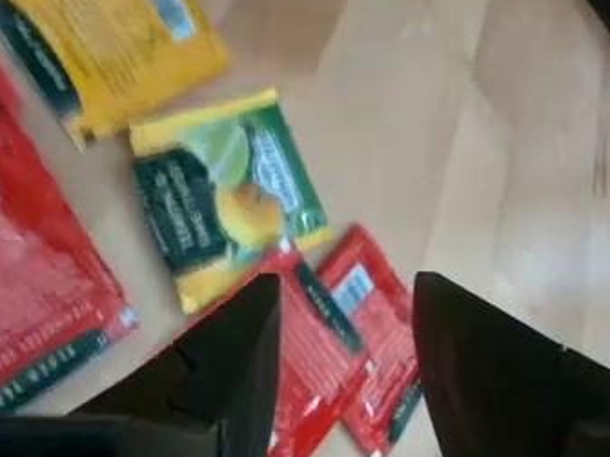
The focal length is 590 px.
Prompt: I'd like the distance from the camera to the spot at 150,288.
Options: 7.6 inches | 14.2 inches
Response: 7.6 inches

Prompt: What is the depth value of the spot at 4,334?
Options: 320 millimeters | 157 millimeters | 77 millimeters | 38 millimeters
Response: 157 millimeters

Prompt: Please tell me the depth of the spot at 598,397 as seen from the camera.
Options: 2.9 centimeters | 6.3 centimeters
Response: 6.3 centimeters

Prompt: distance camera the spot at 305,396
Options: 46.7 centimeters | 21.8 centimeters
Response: 21.8 centimeters

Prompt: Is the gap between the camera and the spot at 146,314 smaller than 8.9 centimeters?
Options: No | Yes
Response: No

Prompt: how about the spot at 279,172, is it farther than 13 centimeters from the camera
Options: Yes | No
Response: Yes

